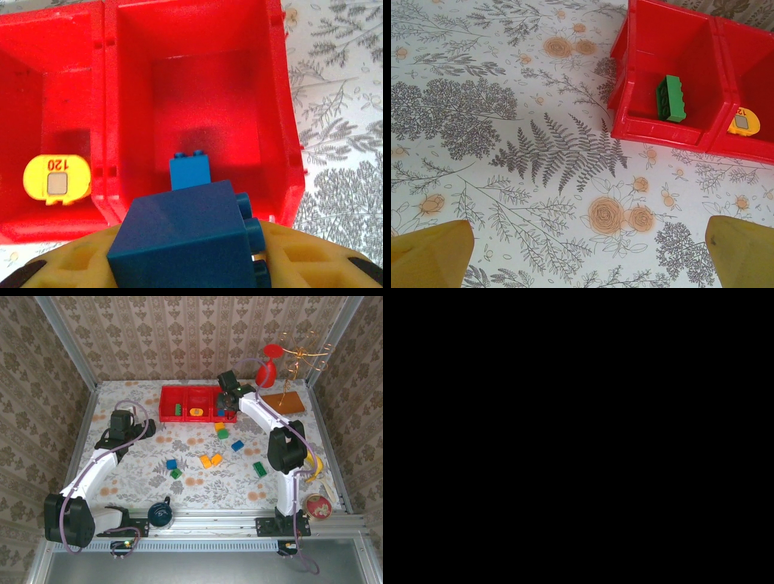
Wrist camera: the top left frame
**Question:** Taking depth into account, what's the distance between the blue lego at 186,234 and the red tray at 277,90?
**Answer:** 11.1 cm

**Question:** Which one is farther, camera-wise: the red tray at 277,90 or the blue lego at 186,234?
**Answer:** the red tray

**Question:** From the camera's point of view, how much farther is pixel 303,76 than pixel 63,228?
**Answer:** 3.2 cm

**Question:** Pixel 213,247 vs pixel 303,150, which is nearer the lens?
**Answer:** pixel 213,247

**Question:** Estimate how far pixel 40,232 lies from pixel 303,150 in the physical scene.
**Answer:** 23.6 cm

**Question:** Looking at this photo, is pixel 24,136 farther from the camera than pixel 218,205?
**Answer:** yes

